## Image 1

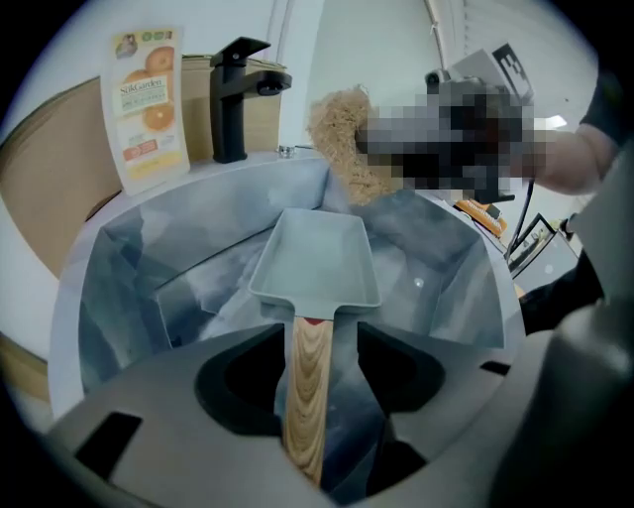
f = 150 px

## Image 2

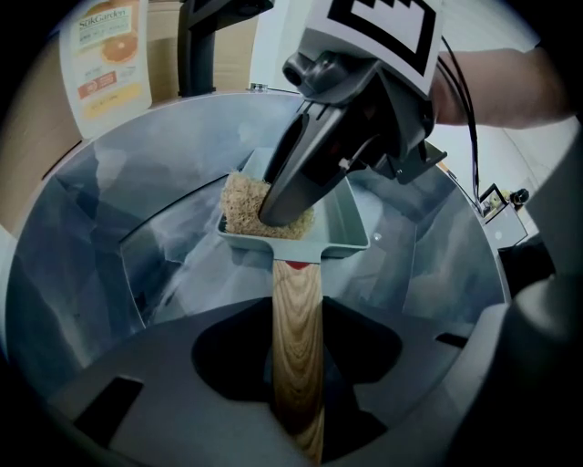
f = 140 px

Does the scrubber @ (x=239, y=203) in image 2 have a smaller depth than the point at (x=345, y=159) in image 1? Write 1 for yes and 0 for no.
0
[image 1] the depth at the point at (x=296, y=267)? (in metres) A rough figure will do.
0.24 metres
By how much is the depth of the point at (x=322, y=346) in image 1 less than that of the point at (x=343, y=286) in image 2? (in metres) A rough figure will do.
0.03 metres
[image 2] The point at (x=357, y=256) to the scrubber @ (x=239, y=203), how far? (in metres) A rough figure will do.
0.15 metres
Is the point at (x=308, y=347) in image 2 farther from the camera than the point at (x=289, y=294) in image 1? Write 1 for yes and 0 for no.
0
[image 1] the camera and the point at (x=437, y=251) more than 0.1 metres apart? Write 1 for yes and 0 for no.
1
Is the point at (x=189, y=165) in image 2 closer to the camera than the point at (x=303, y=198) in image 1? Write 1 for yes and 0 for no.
1
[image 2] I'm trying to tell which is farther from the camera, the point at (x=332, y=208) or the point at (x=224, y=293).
the point at (x=332, y=208)
